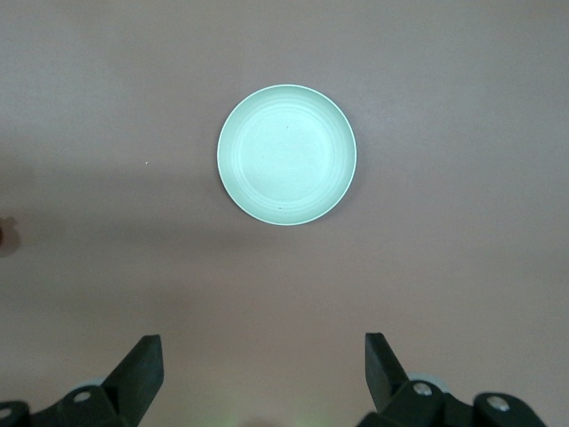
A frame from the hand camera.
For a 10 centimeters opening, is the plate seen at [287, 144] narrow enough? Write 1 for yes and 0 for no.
0

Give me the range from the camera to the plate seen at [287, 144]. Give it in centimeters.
approximately 58.0 centimeters

